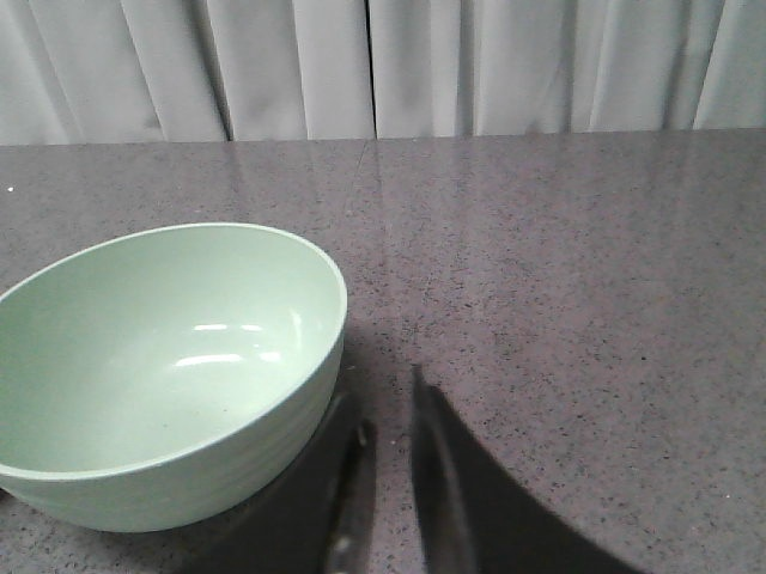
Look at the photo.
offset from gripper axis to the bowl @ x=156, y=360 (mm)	152 to the left; 119 down
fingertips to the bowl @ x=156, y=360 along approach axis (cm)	25
